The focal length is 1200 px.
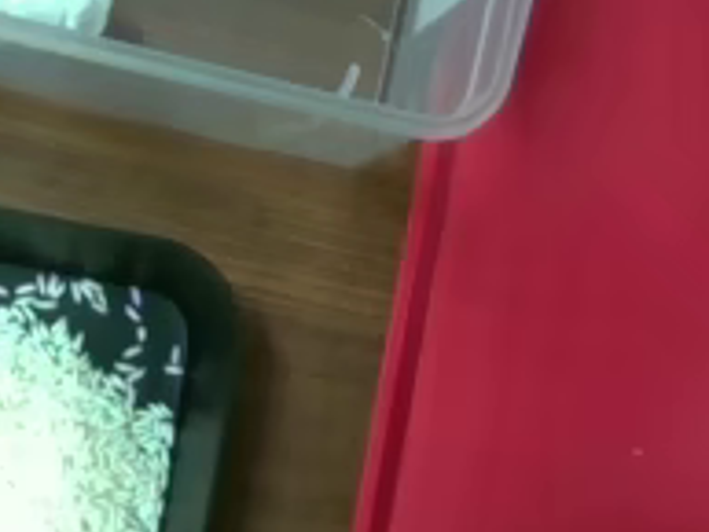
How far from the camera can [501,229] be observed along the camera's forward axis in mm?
401

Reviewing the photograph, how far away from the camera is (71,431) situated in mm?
358

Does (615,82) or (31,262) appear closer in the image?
(31,262)

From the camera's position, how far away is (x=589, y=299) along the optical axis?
0.406 metres

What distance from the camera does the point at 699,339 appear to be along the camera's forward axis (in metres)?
0.414

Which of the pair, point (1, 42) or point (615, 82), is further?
point (615, 82)

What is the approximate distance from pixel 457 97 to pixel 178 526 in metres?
0.153

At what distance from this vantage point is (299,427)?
37.8 centimetres

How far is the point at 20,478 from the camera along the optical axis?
352 millimetres

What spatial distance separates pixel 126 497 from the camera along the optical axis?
359 millimetres

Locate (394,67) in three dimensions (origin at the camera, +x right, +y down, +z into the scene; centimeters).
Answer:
(1.4, -6.4, 39.4)

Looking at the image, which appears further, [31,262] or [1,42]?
[31,262]

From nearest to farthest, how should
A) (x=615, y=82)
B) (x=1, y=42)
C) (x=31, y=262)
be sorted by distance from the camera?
(x=1, y=42)
(x=31, y=262)
(x=615, y=82)

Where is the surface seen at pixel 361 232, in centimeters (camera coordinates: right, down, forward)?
(0.3, -1.0, 39.1)

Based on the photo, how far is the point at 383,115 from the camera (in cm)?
29.7

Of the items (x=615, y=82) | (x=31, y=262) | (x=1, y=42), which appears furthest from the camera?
(x=615, y=82)

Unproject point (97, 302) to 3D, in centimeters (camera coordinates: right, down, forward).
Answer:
(-7.8, 1.2, 36.6)

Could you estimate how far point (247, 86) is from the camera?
0.962ft

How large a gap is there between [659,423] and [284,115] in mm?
177

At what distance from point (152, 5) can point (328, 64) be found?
0.058m

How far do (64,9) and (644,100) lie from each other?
0.199m

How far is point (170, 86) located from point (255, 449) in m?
0.127

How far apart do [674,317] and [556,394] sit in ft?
0.172
